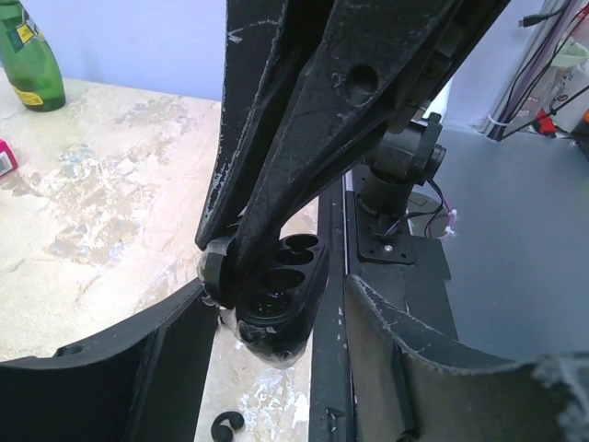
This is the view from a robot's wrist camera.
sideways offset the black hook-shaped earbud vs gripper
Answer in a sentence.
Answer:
Centering the tool tip on the black hook-shaped earbud calls for a sideways translation of 0.051 metres to the left.
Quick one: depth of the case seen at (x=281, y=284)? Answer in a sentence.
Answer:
From the viewpoint of this photo, the case is 0.129 metres away.
